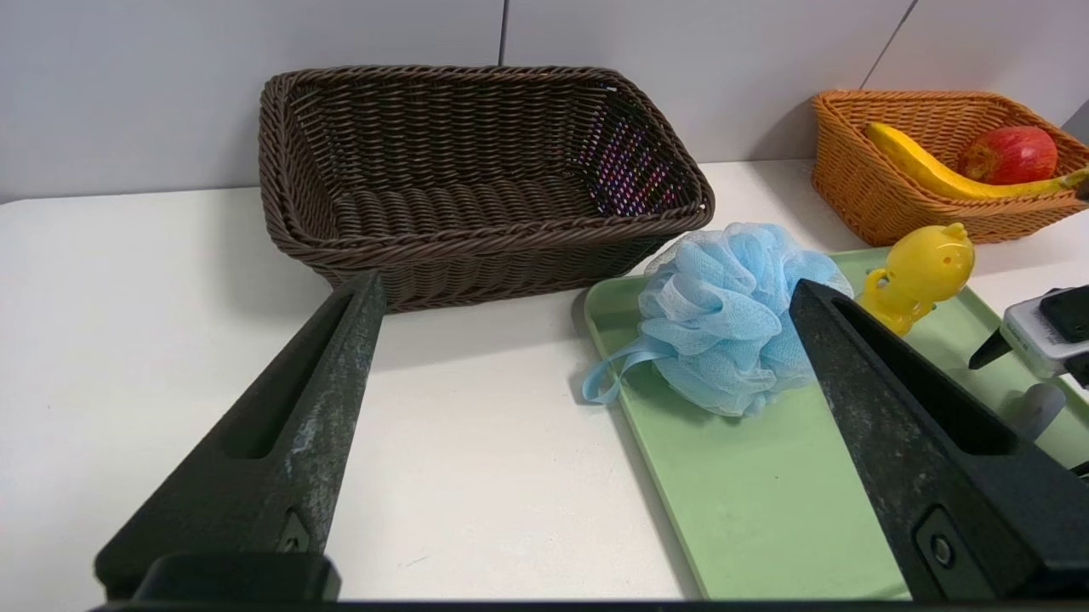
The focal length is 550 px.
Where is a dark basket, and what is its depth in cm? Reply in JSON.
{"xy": [489, 181], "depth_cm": 50.2}
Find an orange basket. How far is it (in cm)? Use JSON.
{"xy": [886, 206], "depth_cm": 50.5}
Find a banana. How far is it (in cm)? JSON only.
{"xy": [909, 155], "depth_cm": 57.6}
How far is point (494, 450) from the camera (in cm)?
34.6
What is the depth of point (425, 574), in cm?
29.4
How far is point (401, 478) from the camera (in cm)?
32.5
